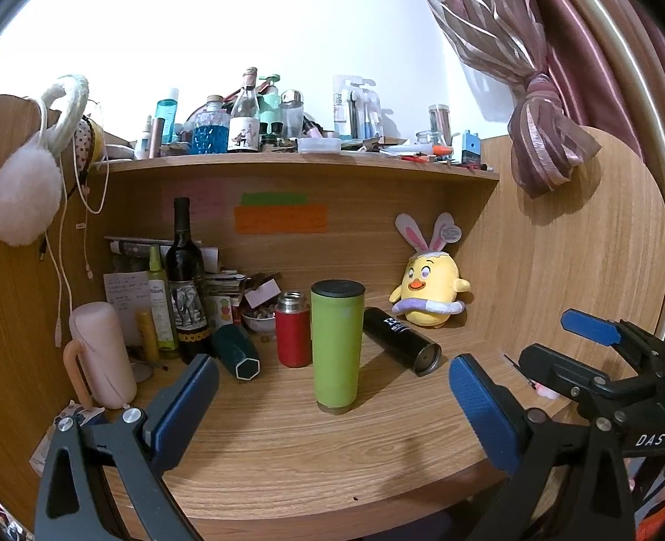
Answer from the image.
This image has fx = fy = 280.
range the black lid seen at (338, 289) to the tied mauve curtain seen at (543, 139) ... 35.7 centimetres
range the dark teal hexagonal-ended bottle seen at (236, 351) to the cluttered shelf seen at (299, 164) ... 31.0 centimetres
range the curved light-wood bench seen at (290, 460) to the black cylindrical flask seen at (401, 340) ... 28.0 centimetres
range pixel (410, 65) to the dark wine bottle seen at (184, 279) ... 77.0 centimetres
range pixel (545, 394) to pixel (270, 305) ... 56.2 centimetres
